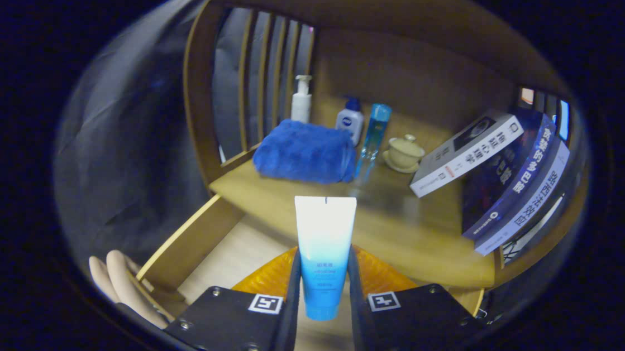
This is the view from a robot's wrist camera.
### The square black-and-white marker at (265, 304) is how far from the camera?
Maybe 5.9 centimeters.

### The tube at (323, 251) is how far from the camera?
Maybe 11.4 centimeters.

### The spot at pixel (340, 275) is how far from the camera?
Maybe 11.4 centimeters.

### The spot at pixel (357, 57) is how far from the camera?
Maybe 32.9 centimeters.

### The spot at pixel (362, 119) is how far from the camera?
Maybe 37.7 centimeters.

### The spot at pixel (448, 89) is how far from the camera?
Maybe 27.0 centimeters.

